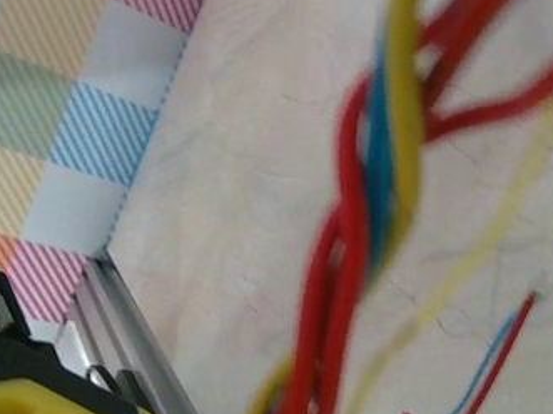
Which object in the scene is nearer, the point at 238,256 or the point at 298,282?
the point at 298,282

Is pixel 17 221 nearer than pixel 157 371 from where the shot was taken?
No

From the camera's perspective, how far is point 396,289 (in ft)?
1.005

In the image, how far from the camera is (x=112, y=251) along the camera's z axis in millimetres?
662

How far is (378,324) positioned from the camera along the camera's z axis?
0.309 m

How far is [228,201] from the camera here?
48.0cm

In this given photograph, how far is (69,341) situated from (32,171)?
180 mm

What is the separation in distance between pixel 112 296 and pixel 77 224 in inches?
4.49

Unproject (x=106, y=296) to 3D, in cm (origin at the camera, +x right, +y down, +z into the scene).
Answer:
(-16.4, 8.6, 63.5)

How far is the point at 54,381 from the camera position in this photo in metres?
0.131

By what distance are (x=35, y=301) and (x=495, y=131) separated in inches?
22.66

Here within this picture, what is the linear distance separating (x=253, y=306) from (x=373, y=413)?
13.3 centimetres

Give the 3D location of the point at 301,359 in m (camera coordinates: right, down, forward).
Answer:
(0.003, 0.019, 0.079)

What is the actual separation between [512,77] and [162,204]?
1.200 feet

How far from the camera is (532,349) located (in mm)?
236

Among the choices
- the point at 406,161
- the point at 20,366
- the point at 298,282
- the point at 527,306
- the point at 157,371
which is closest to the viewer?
the point at 406,161

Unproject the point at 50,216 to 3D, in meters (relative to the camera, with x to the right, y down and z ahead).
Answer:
(-0.235, 0.010, 0.695)

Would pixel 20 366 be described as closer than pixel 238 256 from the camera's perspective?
Yes

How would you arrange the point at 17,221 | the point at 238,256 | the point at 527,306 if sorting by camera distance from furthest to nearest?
the point at 17,221 > the point at 238,256 > the point at 527,306

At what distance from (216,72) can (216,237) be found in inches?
6.39

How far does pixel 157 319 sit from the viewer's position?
0.525m

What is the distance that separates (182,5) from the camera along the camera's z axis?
687mm

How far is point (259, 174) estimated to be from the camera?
45.1 cm
